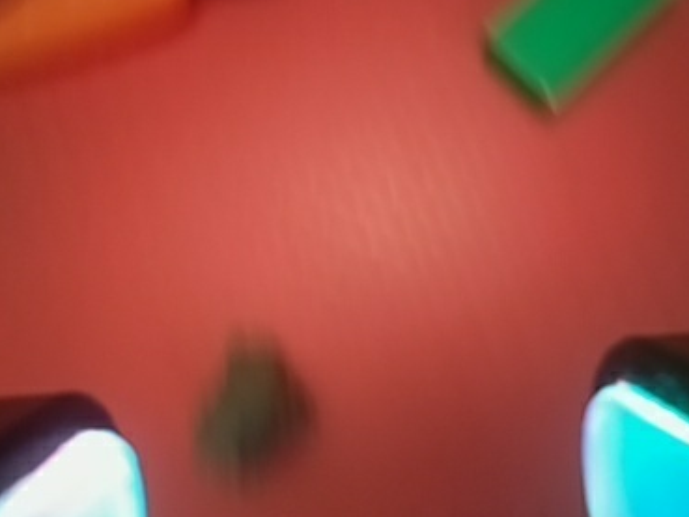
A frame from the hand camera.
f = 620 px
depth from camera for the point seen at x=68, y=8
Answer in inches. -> 8.4 inches
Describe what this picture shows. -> A blurry close view of a red surface with a green block-like object, part of an orange object and a dark greenish lump on it, and the gripper's two fingertips at the lower corners.
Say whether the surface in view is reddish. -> Yes, the surface is red.
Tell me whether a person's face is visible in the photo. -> No, there isn't one.
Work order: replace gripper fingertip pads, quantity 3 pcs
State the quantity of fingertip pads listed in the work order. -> 3 pcs
